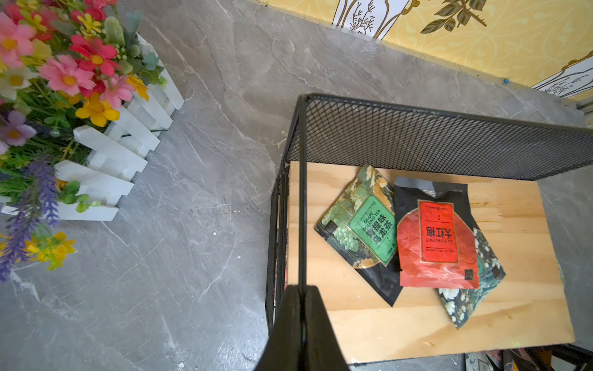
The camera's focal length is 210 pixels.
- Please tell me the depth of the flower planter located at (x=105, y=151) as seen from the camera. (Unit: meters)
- 0.238m
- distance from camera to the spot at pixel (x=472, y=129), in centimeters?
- 14.4cm
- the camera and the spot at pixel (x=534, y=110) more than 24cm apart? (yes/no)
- yes
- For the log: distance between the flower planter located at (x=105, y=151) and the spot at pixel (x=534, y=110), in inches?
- 34.7in
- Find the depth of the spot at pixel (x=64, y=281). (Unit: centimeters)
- 27.2cm
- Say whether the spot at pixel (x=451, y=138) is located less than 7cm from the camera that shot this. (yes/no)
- no
